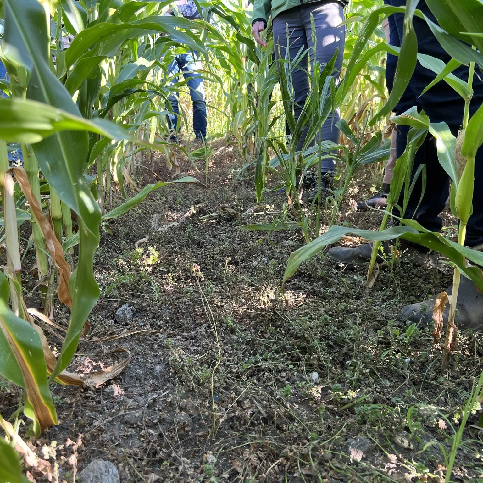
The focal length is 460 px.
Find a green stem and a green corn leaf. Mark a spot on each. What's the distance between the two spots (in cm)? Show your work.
Green stem: at (35, 226), depth ≈ 113.7 cm
Green corn leaf: at (389, 234), depth ≈ 93.1 cm
Gap in the image plane ≈ 80.4 cm
Depth gap = 113.7 - 93.1 = 20.6 cm
Straight-line distance = √(gap in the image plane² + depth gap²) = √(80.4² + 20.6²) = 83.0 cm
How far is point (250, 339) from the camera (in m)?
1.177
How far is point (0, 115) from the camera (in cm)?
51.2
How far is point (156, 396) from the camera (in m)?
1.014
